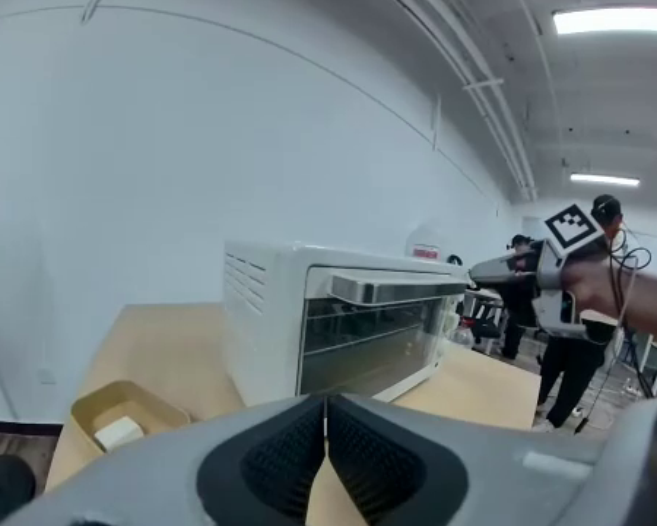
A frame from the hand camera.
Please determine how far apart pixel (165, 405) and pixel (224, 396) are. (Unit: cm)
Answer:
11.5 centimetres.
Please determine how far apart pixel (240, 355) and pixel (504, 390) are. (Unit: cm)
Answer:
60.9 centimetres.
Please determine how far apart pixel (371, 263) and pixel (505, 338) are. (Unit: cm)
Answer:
303.0 centimetres.
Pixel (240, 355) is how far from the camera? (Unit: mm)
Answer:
300 millimetres.
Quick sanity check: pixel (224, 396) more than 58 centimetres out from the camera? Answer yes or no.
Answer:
No.
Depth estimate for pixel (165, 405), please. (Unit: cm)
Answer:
22.3 centimetres.
